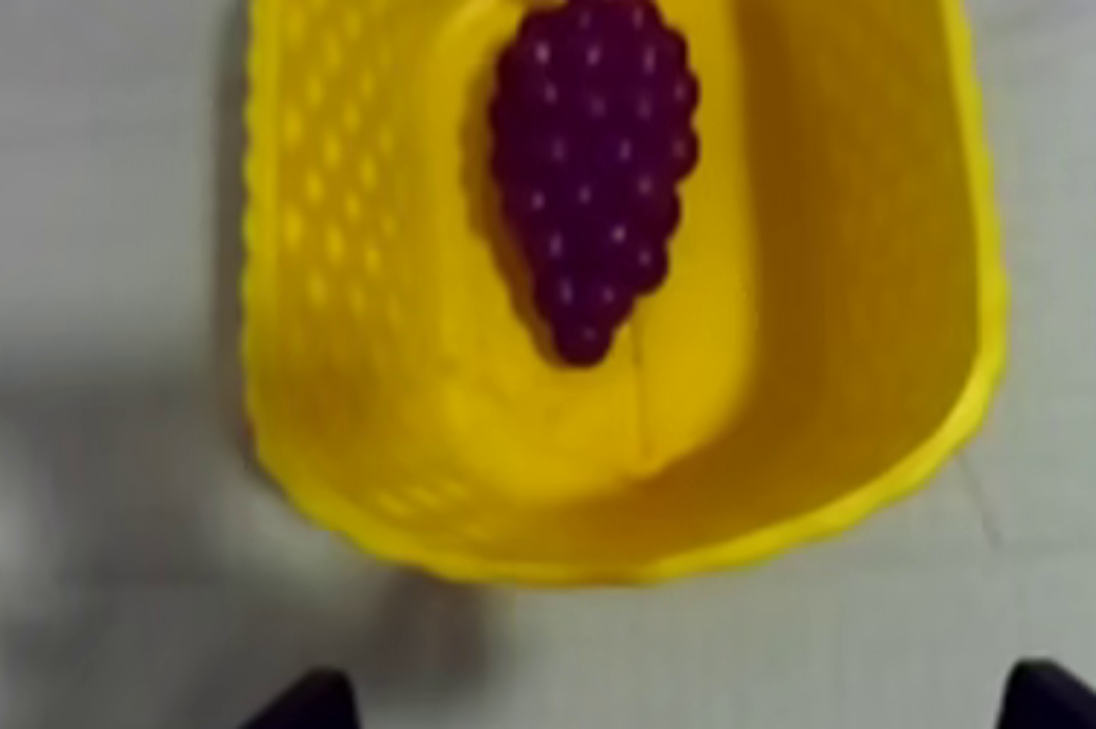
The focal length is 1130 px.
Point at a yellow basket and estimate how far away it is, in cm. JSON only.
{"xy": [782, 400], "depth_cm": 36.8}
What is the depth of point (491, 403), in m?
0.37
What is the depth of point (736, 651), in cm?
36.7
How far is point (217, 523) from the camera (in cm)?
36.8
